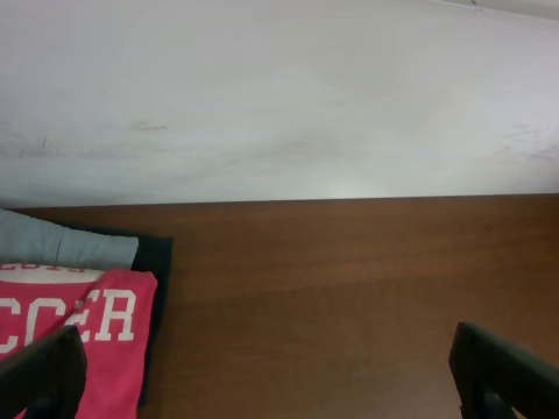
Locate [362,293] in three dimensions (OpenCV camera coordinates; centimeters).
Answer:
(12.8, 13.0, 58.6)

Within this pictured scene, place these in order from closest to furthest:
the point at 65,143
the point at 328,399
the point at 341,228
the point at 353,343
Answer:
the point at 65,143
the point at 328,399
the point at 353,343
the point at 341,228

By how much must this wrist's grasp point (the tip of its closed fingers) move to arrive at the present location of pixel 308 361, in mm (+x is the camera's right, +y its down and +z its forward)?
(42, 172, 416)

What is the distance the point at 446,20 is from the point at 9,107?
1.368ft

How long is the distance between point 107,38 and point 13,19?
0.212ft

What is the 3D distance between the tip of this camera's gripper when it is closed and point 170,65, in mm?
309

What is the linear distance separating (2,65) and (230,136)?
0.739ft

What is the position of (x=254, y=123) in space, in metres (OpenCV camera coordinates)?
(-0.029, -0.099, 0.437)

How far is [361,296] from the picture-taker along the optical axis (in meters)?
0.583

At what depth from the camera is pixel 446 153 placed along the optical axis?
0.589 meters

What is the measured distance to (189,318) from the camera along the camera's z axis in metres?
0.494

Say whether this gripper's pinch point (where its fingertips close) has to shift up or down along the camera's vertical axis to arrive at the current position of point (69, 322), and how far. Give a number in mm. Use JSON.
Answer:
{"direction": "down", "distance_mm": 71}

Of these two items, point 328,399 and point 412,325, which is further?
point 412,325

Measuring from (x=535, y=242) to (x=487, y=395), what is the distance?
2.664 ft

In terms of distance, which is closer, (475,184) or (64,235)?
(64,235)

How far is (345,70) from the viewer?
0.387 meters

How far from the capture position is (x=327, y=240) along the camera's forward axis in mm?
616

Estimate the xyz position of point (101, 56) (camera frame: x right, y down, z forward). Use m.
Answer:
(-0.151, -0.130, 0.316)

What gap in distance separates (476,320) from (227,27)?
584 mm

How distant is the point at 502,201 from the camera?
30.88 inches

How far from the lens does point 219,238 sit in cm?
56.3

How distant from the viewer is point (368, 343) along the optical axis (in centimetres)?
54.9

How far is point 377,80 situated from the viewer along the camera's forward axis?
412mm

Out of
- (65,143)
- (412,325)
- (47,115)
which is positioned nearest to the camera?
(47,115)

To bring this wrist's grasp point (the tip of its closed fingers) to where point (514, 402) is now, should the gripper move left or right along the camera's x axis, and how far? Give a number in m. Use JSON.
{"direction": "right", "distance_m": 0.049}

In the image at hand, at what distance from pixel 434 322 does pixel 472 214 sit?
25.7 cm

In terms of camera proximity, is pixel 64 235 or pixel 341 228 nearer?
pixel 64 235
